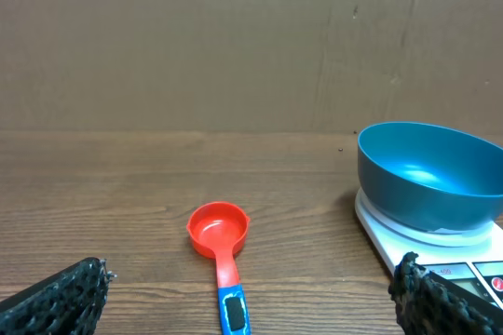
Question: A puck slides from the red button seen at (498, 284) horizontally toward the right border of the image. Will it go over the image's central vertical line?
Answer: no

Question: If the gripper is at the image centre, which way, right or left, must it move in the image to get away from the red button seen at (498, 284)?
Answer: left

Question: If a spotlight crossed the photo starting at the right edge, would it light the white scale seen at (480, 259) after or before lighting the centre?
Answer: before

